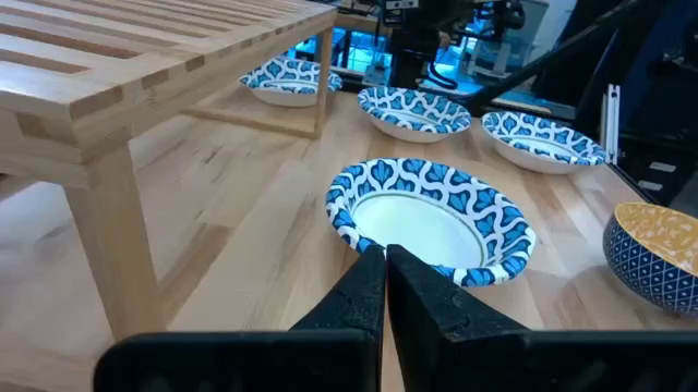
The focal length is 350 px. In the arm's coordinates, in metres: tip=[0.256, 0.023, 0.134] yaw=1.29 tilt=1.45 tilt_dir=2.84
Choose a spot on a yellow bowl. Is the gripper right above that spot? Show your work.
Yellow bowl: pixel (650, 233)
Spot straight below the gripper: below the picture
Gap right in the picture: about 0.314 m
Gap up in the picture: about 0.218 m
Picture right, in the arm's axes = (cos(yaw), sin(yaw)) = (cos(1.29), sin(1.29)) = (0.277, 0.961)
Picture up, in the arm's axes = (-sin(yaw), cos(yaw)) = (-0.961, 0.277)
Move = gap right * picture right + gap up * picture up = 0.314 * (0.277, 0.961) + 0.218 * (-0.961, 0.277) = (-0.123, 0.362) m
Target = tip + move = (0.256, 0.023) + (-0.123, 0.362) = (0.133, 0.385) m
Distance to move = sqrt((-0.123)^2 + 0.362^2) = 0.382 m
Lined up (within 0.02 m)? 0.382 >= 0.02, so no
